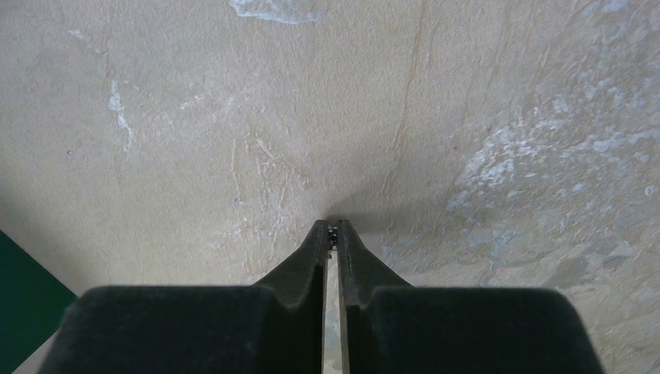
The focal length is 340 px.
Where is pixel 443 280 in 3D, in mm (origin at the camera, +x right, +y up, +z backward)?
(51, -41, -160)

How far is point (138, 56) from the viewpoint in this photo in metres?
0.13

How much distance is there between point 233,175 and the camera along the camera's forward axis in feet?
0.49

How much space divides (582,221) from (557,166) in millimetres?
29

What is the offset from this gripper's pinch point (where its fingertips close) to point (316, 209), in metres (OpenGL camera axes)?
(-0.007, 0.007, -0.001)

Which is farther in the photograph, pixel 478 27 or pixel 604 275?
pixel 604 275

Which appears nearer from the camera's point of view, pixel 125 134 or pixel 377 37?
pixel 377 37

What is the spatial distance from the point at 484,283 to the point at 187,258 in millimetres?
146

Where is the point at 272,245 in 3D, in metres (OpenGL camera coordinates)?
(-0.031, -0.025, -0.161)

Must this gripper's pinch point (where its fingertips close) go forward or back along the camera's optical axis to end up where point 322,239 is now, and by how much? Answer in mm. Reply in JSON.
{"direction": "back", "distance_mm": 32}

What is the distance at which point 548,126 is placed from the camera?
4.97 inches

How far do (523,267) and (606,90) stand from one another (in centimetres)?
7.9

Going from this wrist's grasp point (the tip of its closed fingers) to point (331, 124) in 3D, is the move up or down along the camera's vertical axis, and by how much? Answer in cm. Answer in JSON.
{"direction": "up", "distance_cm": 4.2}

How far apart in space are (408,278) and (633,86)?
0.373ft

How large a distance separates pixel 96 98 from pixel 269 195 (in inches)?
3.23

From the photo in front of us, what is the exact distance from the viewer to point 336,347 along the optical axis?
186 millimetres

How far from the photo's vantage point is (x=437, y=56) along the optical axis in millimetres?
120

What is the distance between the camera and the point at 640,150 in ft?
0.41

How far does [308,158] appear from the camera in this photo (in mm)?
141

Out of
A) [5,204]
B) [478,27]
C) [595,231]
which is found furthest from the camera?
[5,204]

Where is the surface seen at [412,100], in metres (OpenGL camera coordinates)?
(0.029, 0.035, -0.127)

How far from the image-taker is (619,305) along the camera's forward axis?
0.510 feet

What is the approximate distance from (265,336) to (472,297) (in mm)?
22

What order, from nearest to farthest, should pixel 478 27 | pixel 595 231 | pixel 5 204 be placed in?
pixel 478 27, pixel 595 231, pixel 5 204

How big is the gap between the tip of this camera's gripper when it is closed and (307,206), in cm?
1.4

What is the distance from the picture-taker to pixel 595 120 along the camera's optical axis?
123mm

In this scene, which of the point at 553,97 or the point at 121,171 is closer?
the point at 553,97
